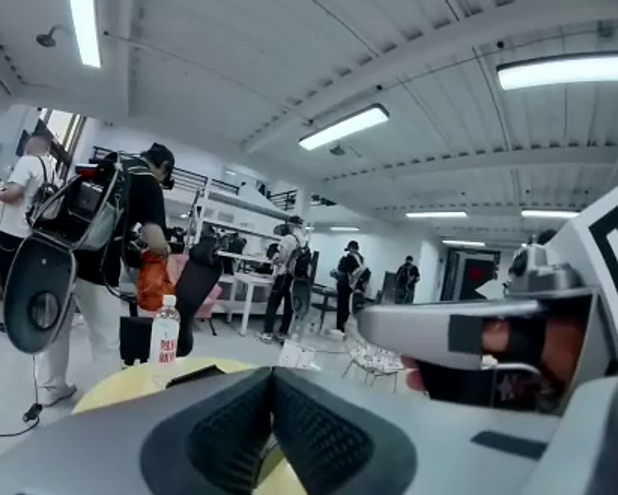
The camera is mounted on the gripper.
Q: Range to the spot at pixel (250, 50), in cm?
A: 169.9 centimetres.
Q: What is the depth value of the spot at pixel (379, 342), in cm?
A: 14.2 centimetres.
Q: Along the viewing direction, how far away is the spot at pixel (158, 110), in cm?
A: 258.1 centimetres.
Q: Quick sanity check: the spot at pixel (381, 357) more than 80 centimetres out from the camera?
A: Yes.
